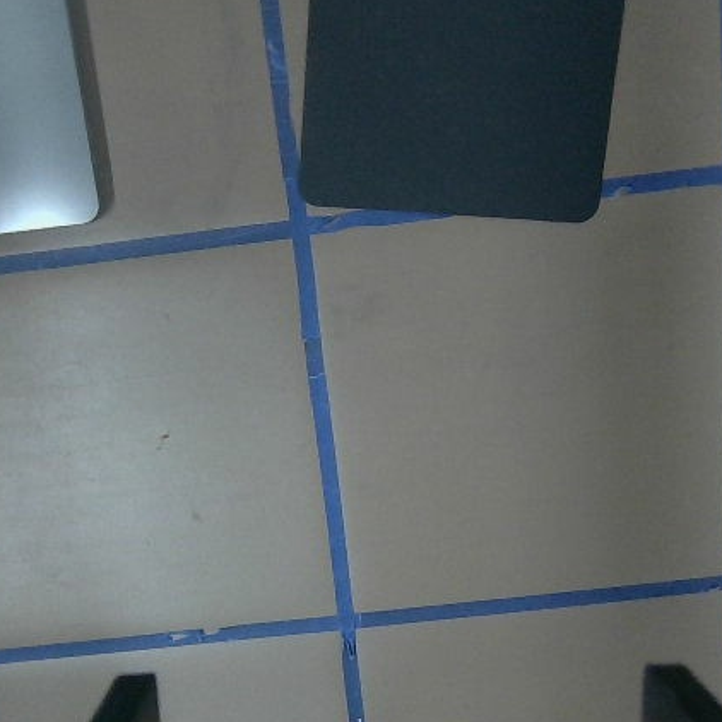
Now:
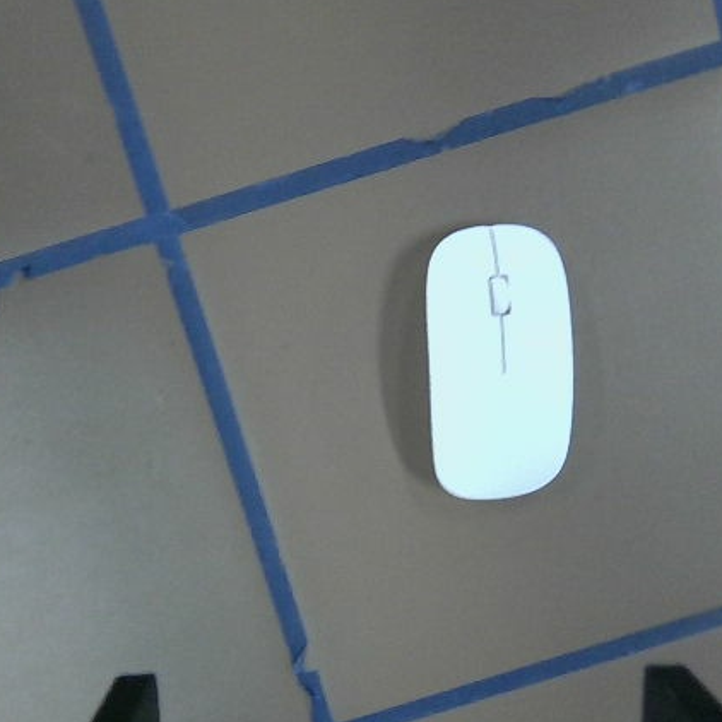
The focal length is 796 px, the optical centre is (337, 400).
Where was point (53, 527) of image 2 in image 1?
[587, 382]
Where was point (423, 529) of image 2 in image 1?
out of view
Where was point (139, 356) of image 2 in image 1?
[688, 266]
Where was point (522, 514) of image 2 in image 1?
out of view
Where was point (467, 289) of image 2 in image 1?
out of view
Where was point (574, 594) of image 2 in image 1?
out of view
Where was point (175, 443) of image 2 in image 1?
[694, 335]
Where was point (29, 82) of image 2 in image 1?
[671, 54]
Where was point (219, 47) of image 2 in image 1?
out of view
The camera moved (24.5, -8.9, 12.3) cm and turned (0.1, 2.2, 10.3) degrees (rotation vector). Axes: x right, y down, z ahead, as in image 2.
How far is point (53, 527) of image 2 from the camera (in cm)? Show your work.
Same point in image 1: (587, 382)
Lens distortion: small
With the camera's turn undone = (587, 382) rotated by (-0.1, -2.2, -10.3) degrees = (547, 342)
Shift in x = 547 − 53 = 494 px
Pixels from centre = 547 − 337 = 210 px
Depth = (focal length × move right − pixels from centre × move ahead) ÷ shift = (796 × 24.5 − 210 × 12.3) ÷ 494 = (19502 − 2583) ÷ 494 = 16919 ÷ 494 = 34.2 cm
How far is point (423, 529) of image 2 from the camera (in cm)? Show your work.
Same point in image 1: out of view, so can't triangulate
Depth ≈ 35.1 cm
